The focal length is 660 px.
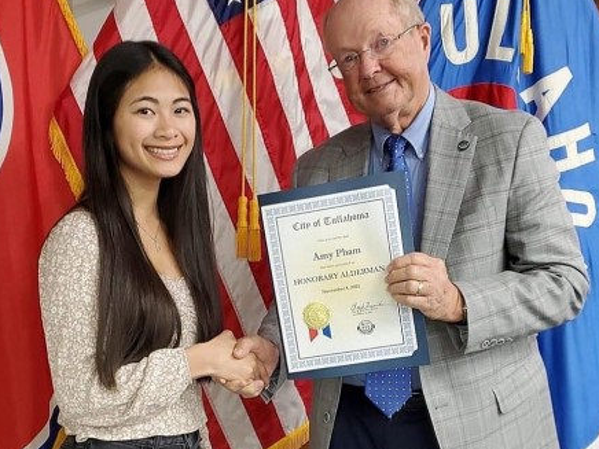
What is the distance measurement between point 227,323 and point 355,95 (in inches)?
29.8

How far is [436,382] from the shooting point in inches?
42.5

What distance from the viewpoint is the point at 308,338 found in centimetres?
105

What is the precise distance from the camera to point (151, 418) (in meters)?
1.07

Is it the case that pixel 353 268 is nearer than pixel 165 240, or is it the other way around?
pixel 353 268

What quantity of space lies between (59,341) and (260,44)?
0.96 meters

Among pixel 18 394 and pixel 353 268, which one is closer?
pixel 353 268

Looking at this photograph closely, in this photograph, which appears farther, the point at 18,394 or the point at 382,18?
the point at 18,394

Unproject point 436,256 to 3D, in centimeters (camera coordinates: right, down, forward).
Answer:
(22, 5, 109)

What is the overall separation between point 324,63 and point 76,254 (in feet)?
3.12

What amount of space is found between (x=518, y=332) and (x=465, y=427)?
0.18m

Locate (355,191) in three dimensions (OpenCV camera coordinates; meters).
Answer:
(0.08, -0.05, 1.00)

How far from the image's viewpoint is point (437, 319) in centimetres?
102

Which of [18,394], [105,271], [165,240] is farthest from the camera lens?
[18,394]

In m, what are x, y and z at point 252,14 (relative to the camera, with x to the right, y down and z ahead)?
(-0.12, -0.53, 1.67)

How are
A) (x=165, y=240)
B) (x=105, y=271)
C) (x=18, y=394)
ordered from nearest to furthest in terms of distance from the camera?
(x=105, y=271), (x=165, y=240), (x=18, y=394)

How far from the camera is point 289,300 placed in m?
1.05

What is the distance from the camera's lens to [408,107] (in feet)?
3.85

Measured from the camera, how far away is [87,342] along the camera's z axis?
1011mm

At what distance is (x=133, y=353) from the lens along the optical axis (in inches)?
40.9

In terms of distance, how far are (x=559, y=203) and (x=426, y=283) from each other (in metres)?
0.30

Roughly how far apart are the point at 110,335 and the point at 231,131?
810mm

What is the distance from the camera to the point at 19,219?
5.13ft
